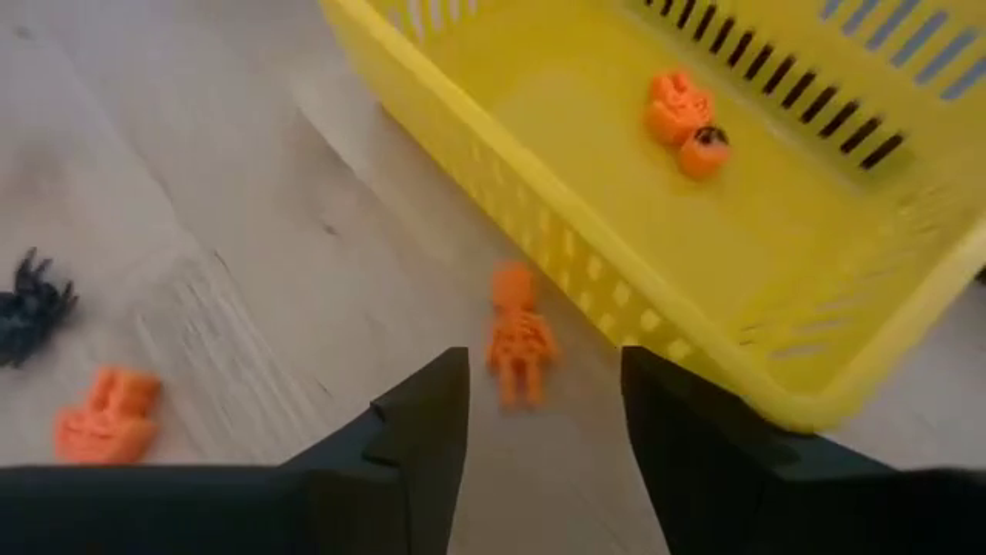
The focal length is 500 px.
Query: Relative move from jaws to the black spider seen at (31, 302)? Measure in millimetres. Reply in plain English.
Result: It's 134mm to the left, 4mm up and 25mm forward.
